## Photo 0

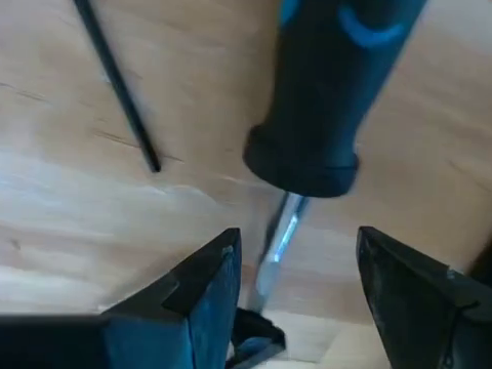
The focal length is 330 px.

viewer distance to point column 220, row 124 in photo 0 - 104 mm
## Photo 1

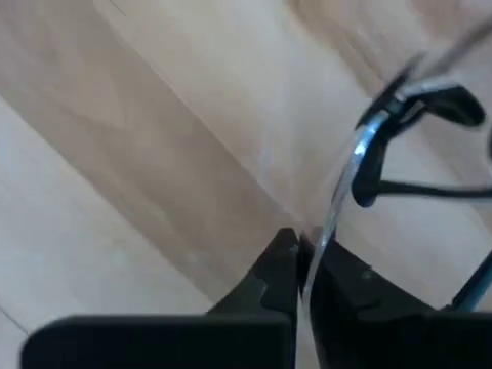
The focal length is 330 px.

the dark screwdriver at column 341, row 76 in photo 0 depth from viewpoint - 81 mm
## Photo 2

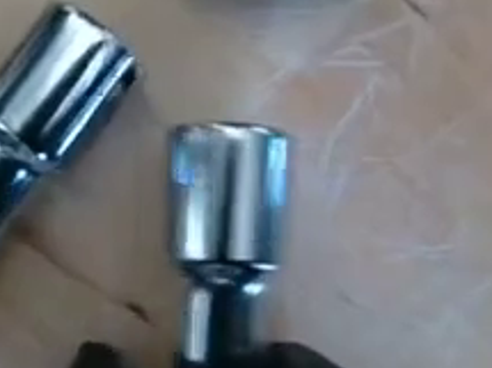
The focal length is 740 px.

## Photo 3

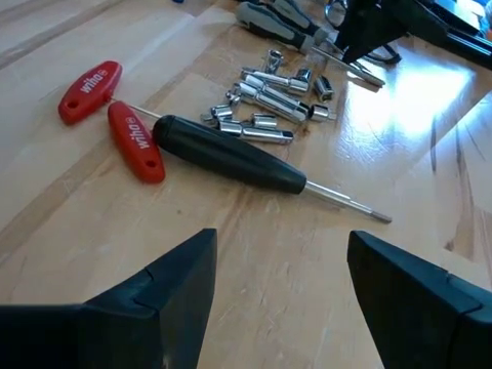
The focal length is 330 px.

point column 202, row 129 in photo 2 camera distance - 98 mm
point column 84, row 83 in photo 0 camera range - 97 mm
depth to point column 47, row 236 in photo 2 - 103 mm
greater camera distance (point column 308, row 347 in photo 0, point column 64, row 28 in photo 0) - point column 308, row 347 in photo 0
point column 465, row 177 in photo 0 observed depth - 117 mm
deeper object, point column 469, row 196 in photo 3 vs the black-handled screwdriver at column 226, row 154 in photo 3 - point column 469, row 196 in photo 3
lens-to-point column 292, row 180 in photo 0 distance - 95 mm
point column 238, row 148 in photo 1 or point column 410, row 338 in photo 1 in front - point column 410, row 338 in photo 1
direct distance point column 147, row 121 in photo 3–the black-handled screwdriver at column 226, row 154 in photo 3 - 78 mm
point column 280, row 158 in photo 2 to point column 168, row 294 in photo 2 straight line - 25 mm
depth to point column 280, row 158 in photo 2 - 100 mm
